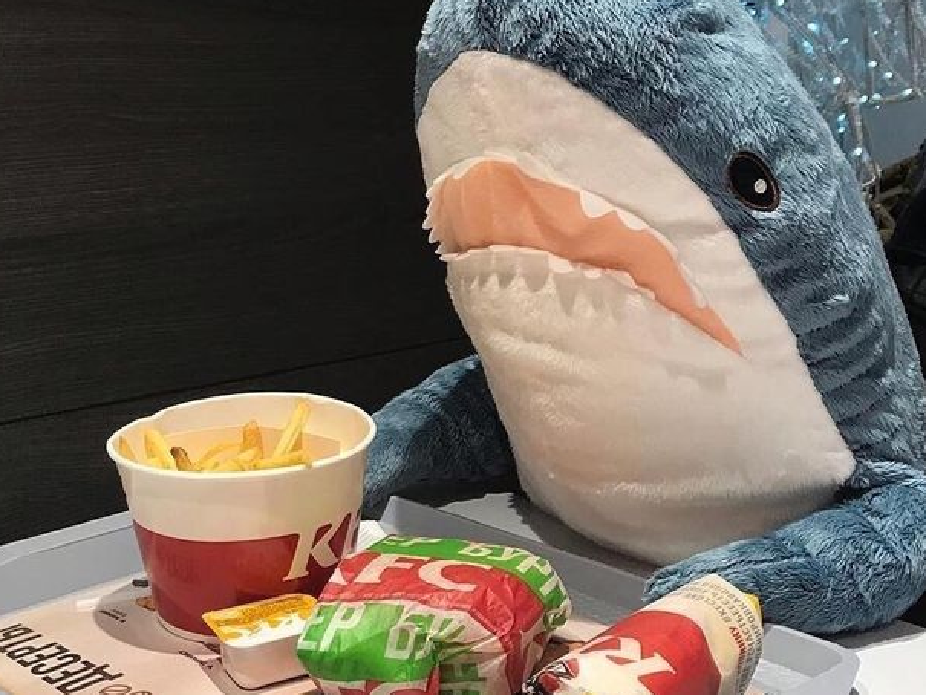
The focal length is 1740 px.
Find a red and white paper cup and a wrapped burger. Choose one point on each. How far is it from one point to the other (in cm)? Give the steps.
Red and white paper cup: pixel (244, 505), depth ~ 82.4 cm
Wrapped burger: pixel (432, 629), depth ~ 76.4 cm
Offset in the image plane ~ 10.3 cm
Depth offset = 82.4 - 76.4 = 6.0 cm
Straight-line distance = sqrt(offset in the image plane**2 + depth offset**2) = sqrt(10.3**2 + 6.0**2) = 11.9 cm
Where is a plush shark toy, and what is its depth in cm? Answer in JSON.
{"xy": [660, 282], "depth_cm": 85.2}
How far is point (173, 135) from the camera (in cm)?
109.9
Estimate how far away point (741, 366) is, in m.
0.859
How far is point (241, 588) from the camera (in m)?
0.838
